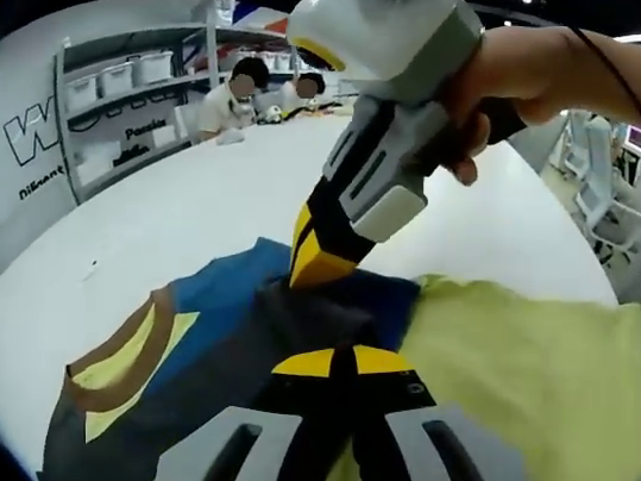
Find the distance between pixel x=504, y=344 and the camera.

115 millimeters

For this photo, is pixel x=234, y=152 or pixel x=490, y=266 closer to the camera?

Pixel x=490, y=266

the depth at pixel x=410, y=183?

96 millimeters

